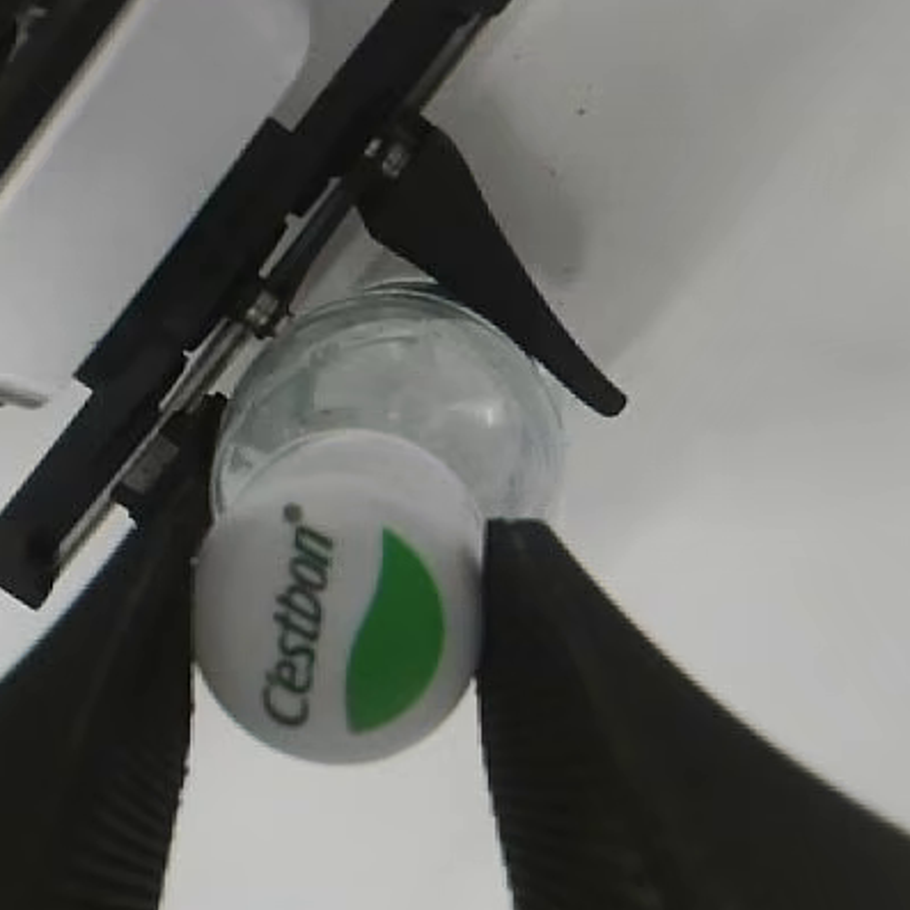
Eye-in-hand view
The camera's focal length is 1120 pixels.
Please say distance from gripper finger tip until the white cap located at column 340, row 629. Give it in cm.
1.9 centimetres
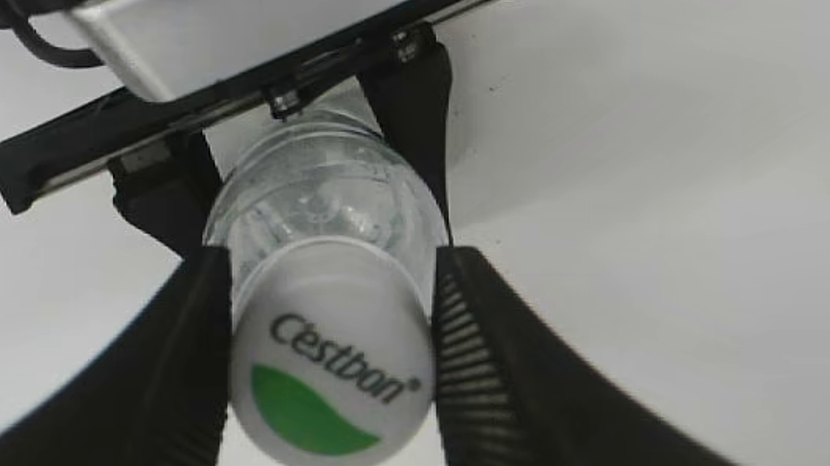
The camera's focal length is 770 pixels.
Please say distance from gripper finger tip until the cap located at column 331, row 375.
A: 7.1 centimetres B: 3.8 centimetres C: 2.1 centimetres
C
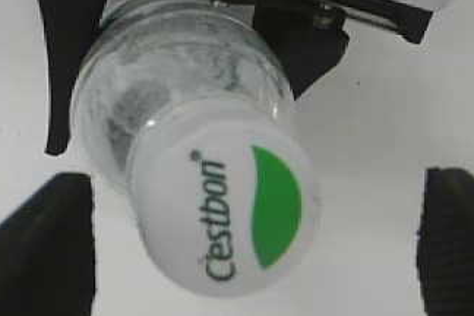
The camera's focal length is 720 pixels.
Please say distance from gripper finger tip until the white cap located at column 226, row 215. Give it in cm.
1.2 centimetres
